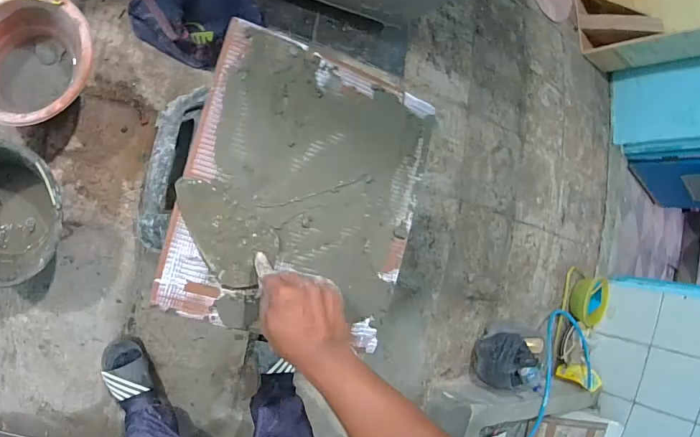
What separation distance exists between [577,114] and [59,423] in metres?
2.302

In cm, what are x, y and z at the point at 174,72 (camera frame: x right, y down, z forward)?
(-41.7, -36.0, 98.1)

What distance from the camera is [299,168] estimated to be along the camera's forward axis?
590 millimetres

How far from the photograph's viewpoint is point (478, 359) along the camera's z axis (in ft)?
4.923

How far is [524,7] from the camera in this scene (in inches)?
66.30

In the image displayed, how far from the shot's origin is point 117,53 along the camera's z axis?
0.898 m

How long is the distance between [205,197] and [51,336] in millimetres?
677

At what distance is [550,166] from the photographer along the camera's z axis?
173.9 centimetres

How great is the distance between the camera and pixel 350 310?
646 mm

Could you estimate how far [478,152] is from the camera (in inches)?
59.25

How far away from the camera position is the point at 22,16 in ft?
2.353

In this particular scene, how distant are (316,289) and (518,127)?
139.2 centimetres

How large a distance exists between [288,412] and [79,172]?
0.755 m

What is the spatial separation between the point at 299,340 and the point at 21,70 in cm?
85.5

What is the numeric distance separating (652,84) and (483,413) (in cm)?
168.6

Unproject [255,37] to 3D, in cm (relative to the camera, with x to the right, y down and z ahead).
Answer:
(-11.8, -24.2, 54.8)

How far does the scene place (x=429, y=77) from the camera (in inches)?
53.84

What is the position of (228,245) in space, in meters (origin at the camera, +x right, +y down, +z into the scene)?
(-0.151, 0.034, 0.540)
